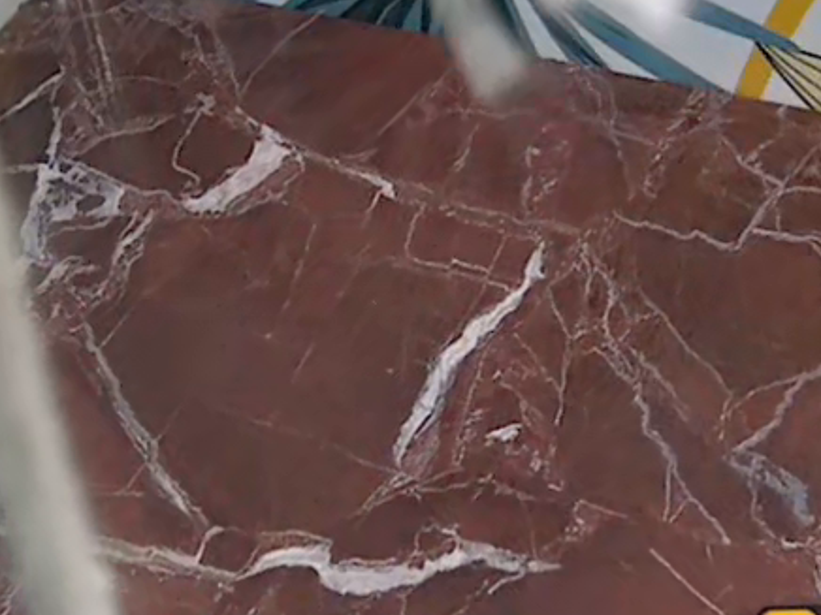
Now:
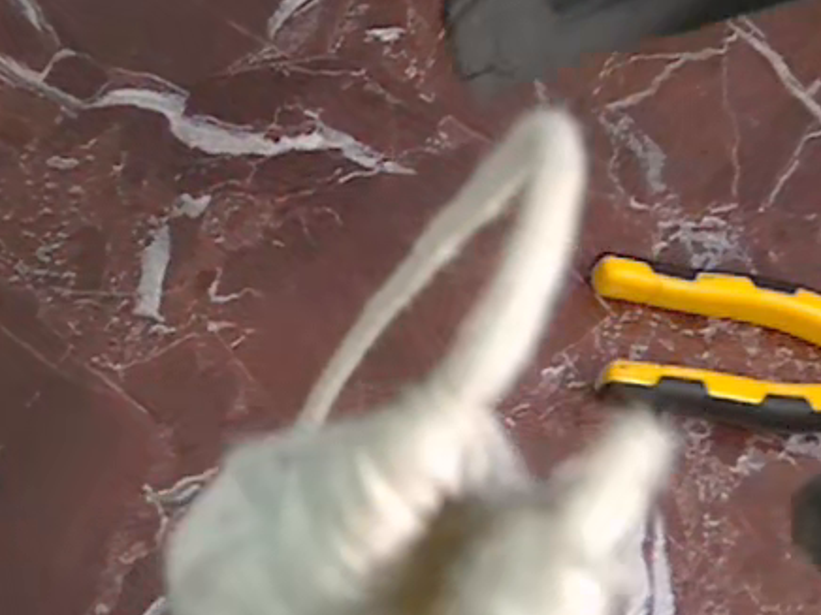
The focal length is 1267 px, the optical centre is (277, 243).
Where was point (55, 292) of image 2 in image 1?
out of view
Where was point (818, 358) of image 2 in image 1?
out of view
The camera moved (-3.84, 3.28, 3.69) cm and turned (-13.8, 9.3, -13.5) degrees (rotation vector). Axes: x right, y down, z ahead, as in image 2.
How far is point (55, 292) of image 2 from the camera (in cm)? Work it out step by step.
Match in image 1: out of view, so can't triangulate
Depth ≈ 41.0 cm
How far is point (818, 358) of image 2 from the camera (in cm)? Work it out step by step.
Match in image 1: out of view, so can't triangulate
Depth ≈ 44.1 cm
